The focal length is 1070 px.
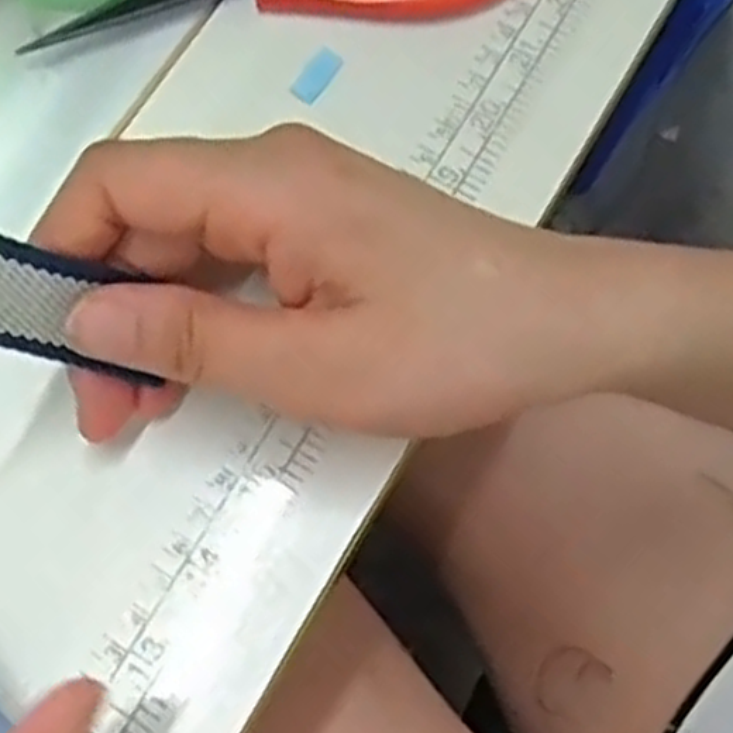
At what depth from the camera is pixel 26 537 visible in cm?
27.2

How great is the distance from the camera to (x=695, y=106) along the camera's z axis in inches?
42.07

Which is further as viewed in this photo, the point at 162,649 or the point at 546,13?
the point at 546,13

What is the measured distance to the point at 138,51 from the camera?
0.318 m

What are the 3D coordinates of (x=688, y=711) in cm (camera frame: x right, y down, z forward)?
(12.8, 13.8, 44.9)

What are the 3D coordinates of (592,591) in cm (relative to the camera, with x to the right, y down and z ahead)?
(9.6, 9.5, 47.2)

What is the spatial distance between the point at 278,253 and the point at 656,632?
294 mm

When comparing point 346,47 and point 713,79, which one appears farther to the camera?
point 713,79

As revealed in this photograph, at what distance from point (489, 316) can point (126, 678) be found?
0.127 meters

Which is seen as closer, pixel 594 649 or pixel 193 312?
pixel 193 312

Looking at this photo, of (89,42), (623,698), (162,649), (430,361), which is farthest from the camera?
(623,698)

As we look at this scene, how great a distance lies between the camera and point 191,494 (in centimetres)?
28.0

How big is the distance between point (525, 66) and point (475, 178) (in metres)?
0.041

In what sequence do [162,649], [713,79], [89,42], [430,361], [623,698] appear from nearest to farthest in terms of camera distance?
[430,361]
[162,649]
[89,42]
[623,698]
[713,79]

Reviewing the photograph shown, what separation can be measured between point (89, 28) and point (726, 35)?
87.0cm

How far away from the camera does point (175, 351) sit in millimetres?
249

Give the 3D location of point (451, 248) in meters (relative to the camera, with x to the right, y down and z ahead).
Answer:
(0.019, -0.026, 0.240)

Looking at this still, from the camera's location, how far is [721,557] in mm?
451

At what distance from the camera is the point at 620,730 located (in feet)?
1.516

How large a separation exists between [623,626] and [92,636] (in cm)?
26.7

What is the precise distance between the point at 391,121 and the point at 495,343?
10.8 centimetres

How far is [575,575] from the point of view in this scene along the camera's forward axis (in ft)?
1.558

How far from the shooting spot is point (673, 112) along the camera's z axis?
1.073 meters
